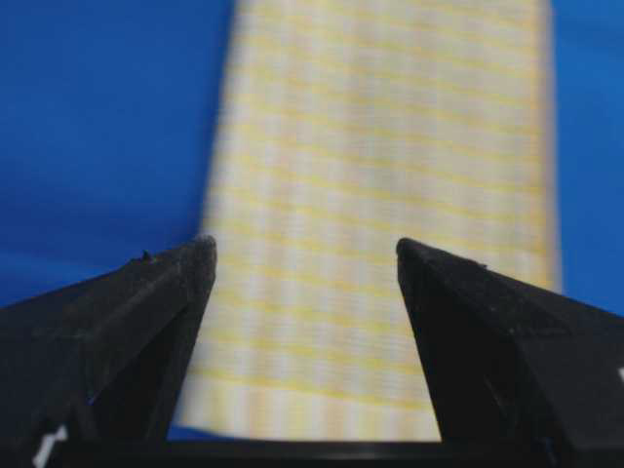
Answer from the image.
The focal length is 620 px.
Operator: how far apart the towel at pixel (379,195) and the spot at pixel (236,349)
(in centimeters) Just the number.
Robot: 8.2
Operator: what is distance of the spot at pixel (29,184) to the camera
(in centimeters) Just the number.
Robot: 22.6
